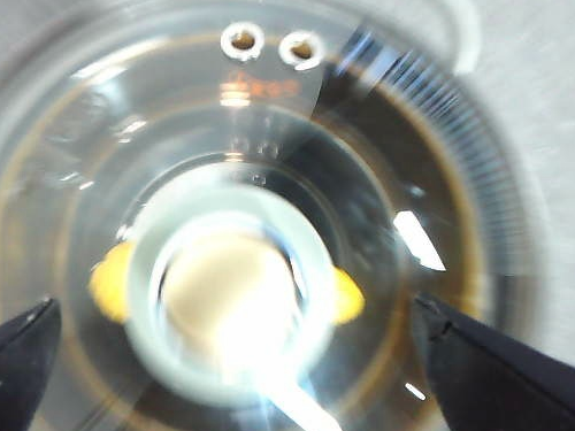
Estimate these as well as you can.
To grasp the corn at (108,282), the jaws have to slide left.
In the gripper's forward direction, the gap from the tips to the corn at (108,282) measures 11.7 cm.
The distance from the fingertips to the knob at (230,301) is 2.0 cm.
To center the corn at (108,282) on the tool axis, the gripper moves 6.4 cm left and 5.4 cm down.
